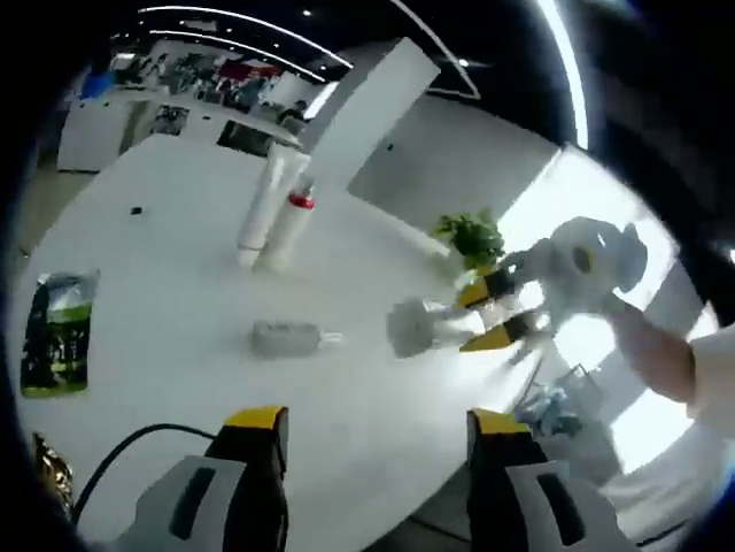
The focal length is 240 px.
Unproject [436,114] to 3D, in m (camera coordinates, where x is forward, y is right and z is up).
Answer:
(2.600, 0.813, 2.577)

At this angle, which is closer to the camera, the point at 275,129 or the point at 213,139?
the point at 213,139

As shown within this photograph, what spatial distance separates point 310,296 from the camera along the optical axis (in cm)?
38.5

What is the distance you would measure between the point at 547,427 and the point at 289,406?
165.3 cm

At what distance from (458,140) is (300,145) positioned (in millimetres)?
1884

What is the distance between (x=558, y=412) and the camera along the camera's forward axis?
1.11 metres

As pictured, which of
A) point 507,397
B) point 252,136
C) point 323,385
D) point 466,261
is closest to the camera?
point 323,385

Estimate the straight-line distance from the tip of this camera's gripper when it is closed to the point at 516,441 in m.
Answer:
0.08

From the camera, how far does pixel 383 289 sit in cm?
57.1

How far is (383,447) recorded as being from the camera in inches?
9.96

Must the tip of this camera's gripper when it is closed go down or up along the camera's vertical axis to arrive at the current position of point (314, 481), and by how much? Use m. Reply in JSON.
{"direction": "down", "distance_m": 0.120}

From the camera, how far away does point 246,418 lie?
0.263 ft

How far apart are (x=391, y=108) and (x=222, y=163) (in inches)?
93.78

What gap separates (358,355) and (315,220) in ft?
1.45

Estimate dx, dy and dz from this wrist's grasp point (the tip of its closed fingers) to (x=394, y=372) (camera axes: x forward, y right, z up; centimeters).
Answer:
(25.2, 2.8, -6.5)

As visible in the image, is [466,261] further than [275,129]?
No

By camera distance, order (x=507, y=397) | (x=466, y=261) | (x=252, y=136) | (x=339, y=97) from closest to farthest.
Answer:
(x=507, y=397) → (x=466, y=261) → (x=339, y=97) → (x=252, y=136)

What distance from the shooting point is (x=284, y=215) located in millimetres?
313

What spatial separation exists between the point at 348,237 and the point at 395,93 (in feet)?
8.05

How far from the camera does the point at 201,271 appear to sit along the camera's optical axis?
26.7cm

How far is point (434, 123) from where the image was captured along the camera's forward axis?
8.607 ft

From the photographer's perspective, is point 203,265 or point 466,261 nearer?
point 203,265

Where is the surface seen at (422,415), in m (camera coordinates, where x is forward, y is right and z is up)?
(0.337, 0.066, -0.176)

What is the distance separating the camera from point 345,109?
1912 mm

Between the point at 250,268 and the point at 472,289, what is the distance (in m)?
0.31

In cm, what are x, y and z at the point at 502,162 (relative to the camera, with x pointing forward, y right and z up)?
(213.6, 137.4, 151.7)

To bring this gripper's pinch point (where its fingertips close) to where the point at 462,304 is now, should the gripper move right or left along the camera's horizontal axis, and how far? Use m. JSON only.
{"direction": "right", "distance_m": 0.079}
